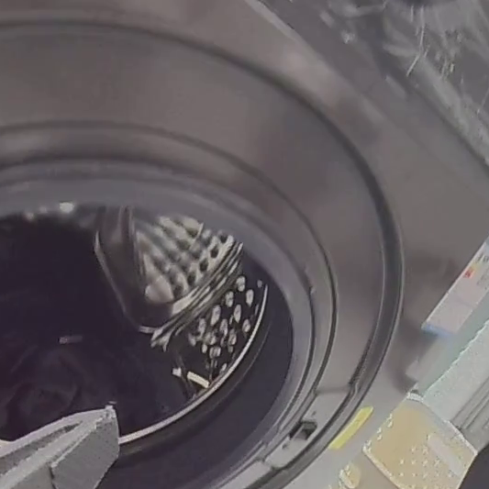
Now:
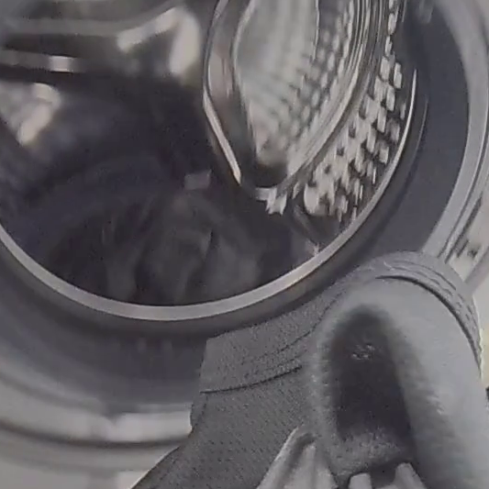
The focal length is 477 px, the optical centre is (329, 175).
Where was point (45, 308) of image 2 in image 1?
out of view
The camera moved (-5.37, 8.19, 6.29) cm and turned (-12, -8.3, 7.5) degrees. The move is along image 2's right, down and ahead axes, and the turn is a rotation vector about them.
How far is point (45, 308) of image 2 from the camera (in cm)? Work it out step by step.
Match in image 1: out of view, so can't triangulate
Depth ~ 27.4 cm
